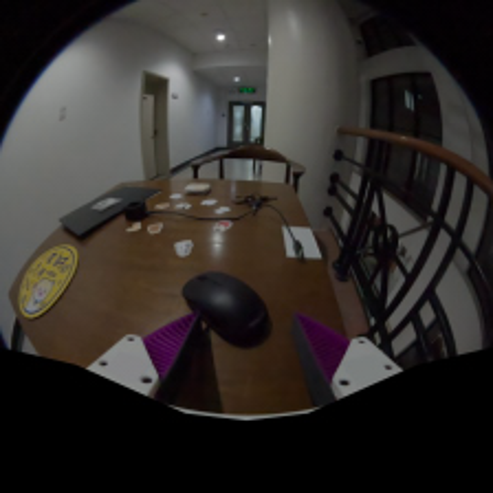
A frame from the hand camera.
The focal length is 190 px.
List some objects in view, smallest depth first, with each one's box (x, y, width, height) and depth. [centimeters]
- black computer mouse: [183, 271, 88, 77]; 16.9 cm
- small paper sticker: [174, 240, 20, 18]; 31.3 cm
- white paper card: [282, 227, 39, 33]; 35.8 cm
- small paper sticker: [147, 222, 16, 13]; 36.0 cm
- small paper sticker: [125, 222, 16, 11]; 36.6 cm
- small paper sticker: [213, 220, 20, 13]; 38.0 cm
- black cylindrical object: [125, 202, 22, 20]; 38.3 cm
- black laptop: [59, 187, 102, 51]; 43.7 cm
- white small box: [185, 183, 26, 11]; 52.4 cm
- wooden chair: [191, 143, 115, 48]; 120.9 cm

